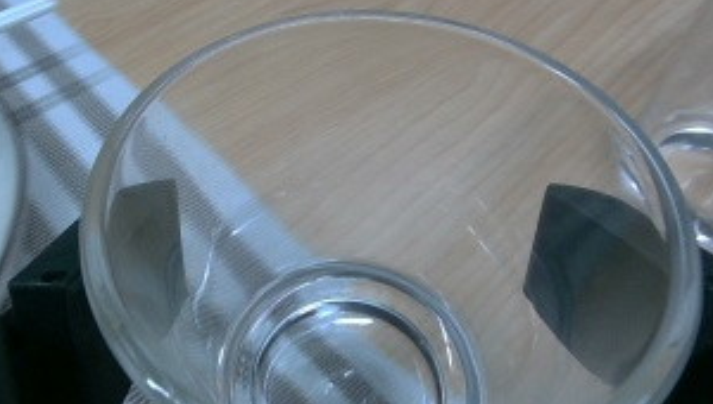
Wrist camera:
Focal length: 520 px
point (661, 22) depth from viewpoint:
26.6 cm
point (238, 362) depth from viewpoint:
13.3 cm
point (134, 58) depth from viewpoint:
23.3 cm
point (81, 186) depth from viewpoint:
18.6 cm
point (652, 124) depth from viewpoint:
21.3 cm
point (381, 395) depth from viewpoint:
13.4 cm
